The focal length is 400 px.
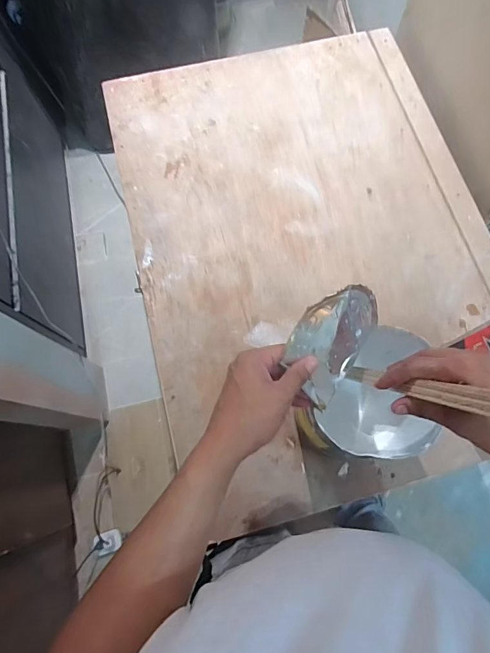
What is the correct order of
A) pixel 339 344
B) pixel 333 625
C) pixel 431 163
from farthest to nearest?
pixel 431 163, pixel 339 344, pixel 333 625

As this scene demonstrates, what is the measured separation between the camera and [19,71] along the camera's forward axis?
4.209 feet

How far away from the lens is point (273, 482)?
0.63 metres

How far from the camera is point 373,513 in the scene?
1150 mm

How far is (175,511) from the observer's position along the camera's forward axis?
1.136ft

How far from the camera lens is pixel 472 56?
734 mm

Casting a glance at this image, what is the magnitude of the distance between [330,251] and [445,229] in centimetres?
22.8

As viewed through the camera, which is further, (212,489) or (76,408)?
(76,408)

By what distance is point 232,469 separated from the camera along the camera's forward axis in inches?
14.54

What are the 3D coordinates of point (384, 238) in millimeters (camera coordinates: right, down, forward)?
(266, -168, 748)

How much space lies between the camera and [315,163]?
0.80 m

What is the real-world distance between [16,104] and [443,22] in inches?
47.19

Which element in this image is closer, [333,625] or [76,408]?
[333,625]

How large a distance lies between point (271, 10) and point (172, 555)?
2.29m

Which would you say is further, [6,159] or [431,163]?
[6,159]

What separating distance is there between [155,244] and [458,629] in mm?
674

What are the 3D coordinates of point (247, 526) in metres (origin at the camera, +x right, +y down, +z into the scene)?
(0.004, 0.303, 0.611)

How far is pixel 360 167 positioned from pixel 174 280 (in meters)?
0.43

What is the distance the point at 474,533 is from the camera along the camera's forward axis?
1.27m

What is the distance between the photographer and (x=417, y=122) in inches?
31.88

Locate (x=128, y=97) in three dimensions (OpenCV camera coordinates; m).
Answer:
(-0.248, -0.488, 0.849)

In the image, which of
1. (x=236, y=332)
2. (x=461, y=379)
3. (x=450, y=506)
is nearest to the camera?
(x=461, y=379)

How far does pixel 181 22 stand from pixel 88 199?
715 mm
